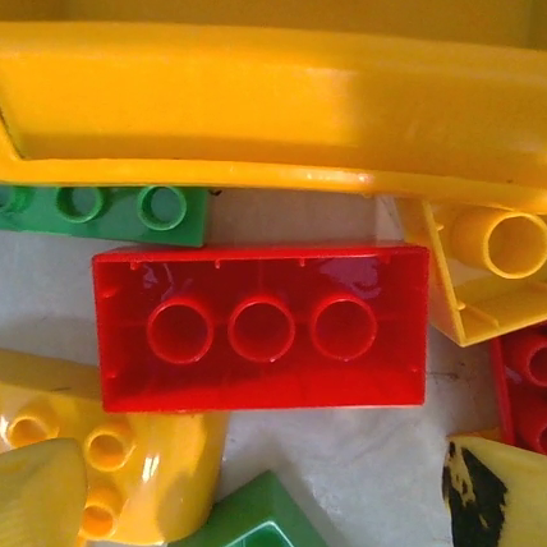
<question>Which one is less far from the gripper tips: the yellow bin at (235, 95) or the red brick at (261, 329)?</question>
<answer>the red brick</answer>
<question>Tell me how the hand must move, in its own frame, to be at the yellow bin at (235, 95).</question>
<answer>4 mm to the left, 64 mm up, 9 mm forward</answer>
